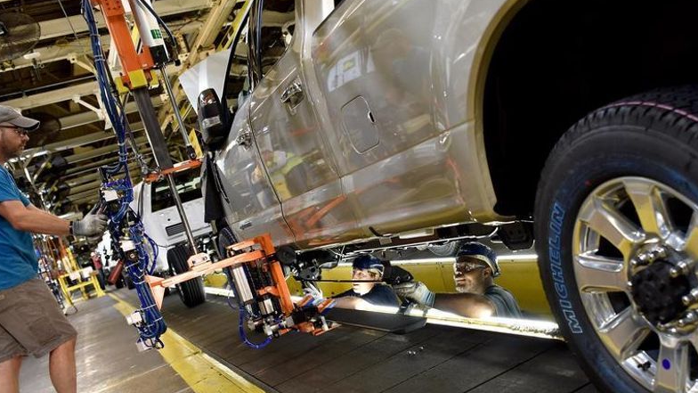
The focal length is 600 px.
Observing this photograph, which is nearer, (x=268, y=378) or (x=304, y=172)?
(x=304, y=172)

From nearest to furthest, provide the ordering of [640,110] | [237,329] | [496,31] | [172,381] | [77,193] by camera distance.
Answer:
[640,110], [496,31], [172,381], [237,329], [77,193]

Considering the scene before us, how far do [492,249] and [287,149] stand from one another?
3.66 ft

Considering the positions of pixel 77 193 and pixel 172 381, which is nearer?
pixel 172 381

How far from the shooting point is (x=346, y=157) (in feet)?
7.97

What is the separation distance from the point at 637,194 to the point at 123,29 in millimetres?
4280

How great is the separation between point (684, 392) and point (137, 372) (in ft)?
13.5

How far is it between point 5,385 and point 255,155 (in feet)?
5.54

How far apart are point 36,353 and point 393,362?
5.91 feet

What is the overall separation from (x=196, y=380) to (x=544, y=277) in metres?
2.82

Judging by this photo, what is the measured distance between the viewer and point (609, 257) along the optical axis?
1.51 meters

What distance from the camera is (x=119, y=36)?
15.2 feet

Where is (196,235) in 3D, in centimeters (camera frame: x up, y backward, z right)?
(-55, -867, -214)

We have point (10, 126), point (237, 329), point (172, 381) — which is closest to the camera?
point (10, 126)

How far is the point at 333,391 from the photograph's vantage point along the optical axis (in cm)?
289

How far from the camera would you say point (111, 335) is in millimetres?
7276

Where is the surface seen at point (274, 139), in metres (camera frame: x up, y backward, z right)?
(0.30, -3.16, -0.38)

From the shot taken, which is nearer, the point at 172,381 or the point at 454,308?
the point at 454,308

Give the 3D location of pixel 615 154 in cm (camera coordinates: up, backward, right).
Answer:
(9, -131, 59)

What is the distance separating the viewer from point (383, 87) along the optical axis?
201 centimetres

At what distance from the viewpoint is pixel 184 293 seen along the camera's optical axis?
7.83 m

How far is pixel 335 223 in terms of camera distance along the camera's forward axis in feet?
9.16

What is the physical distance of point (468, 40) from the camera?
5.21ft
